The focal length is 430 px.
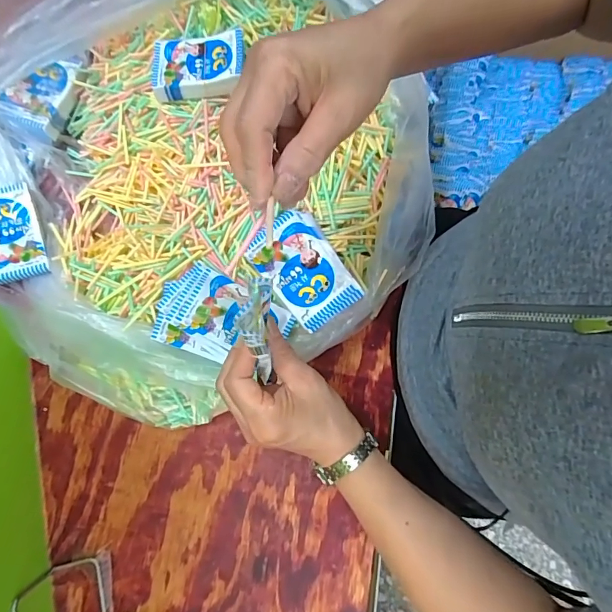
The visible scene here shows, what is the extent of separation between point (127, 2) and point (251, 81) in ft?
1.312

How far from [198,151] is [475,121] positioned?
0.600 meters

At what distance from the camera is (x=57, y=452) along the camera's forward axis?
0.459m

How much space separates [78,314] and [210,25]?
15.12 inches

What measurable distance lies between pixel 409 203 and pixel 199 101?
0.272 metres

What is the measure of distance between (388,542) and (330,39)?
0.329 metres

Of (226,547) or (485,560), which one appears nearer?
(485,560)

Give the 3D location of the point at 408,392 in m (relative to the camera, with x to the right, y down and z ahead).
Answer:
(0.095, 0.080, 0.418)

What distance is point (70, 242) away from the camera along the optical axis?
48.1cm

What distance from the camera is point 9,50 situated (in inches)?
18.49

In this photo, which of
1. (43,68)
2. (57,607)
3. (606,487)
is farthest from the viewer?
(43,68)

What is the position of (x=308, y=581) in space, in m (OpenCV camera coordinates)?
(0.000, 0.280, 0.455)

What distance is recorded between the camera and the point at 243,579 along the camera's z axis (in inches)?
17.64

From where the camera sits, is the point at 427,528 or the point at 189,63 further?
the point at 189,63

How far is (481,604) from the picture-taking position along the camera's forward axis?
29.7cm

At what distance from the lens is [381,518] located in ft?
1.072

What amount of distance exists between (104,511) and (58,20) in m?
0.558

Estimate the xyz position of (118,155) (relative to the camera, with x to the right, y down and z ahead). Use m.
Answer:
(-0.229, -0.183, 0.498)

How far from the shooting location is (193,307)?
410 millimetres

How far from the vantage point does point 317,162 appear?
0.779 feet

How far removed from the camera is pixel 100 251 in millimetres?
476

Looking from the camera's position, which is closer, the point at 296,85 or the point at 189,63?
the point at 296,85

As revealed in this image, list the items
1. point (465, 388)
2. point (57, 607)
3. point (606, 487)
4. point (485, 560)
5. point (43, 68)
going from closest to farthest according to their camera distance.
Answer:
point (606, 487), point (465, 388), point (485, 560), point (57, 607), point (43, 68)
